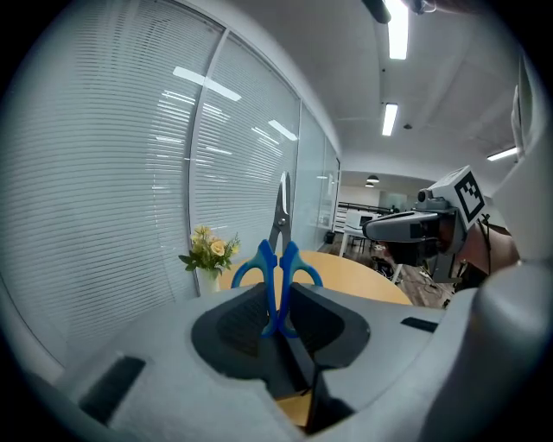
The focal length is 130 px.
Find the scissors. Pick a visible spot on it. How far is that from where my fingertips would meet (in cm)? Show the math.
Where the fingertips would meet: at (285, 280), depth: about 11.0 cm
Scissors: at (265, 260), depth: about 11.5 cm
Ahead = object depth - fingertip depth = 11.5 - 11.0 = 0.5 cm
Right of the fingertips: about -1.7 cm
Down from the fingertips: about -1.7 cm
Total distance = sqrt(ahead^2 + right^2 + down^2) = sqrt(0.5^2 + (-1.7)^2 + (-1.7)^2) = 2.5 cm
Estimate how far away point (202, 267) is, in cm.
34.3
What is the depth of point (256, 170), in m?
0.922
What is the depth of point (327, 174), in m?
2.430
